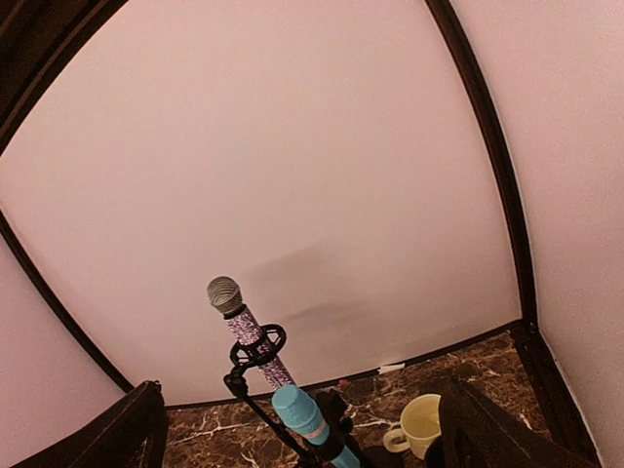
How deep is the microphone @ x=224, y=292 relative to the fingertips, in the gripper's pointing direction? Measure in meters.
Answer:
0.321 m
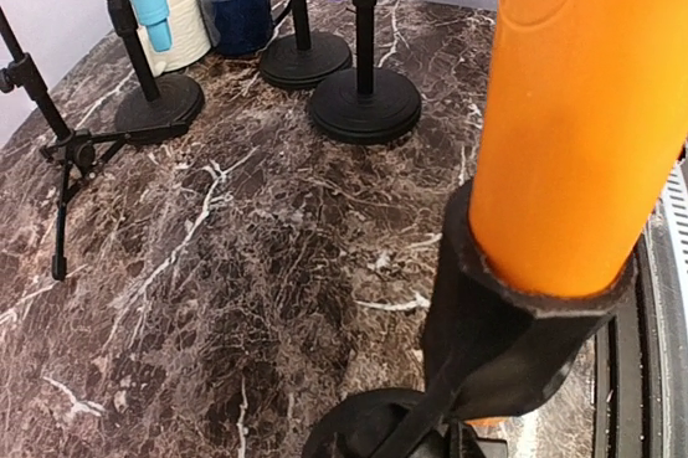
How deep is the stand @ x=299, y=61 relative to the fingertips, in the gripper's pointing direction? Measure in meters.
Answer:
0.424 m
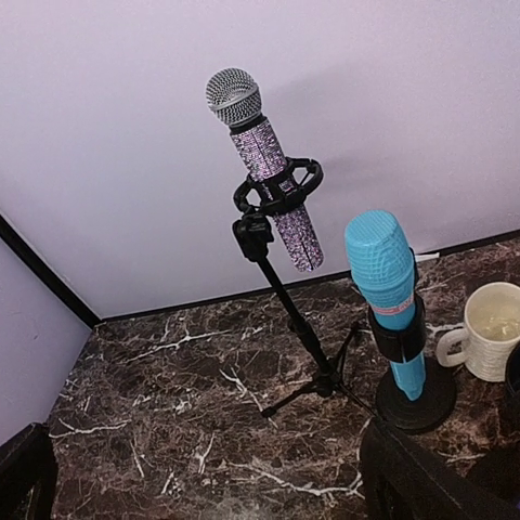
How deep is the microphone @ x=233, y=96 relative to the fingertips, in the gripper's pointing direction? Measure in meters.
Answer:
0.282 m
